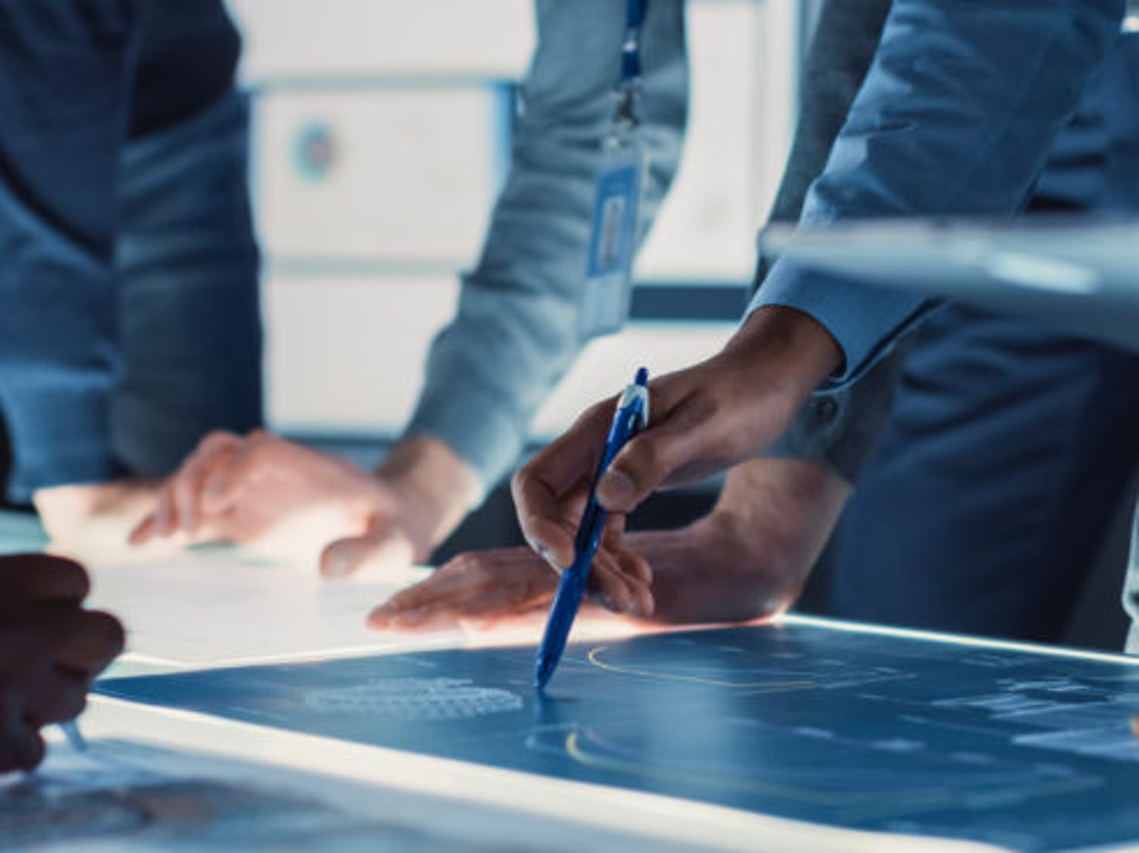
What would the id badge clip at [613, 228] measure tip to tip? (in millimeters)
135 mm
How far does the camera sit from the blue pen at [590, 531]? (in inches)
50.4 in
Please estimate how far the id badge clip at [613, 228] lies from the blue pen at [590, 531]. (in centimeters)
40.9 cm
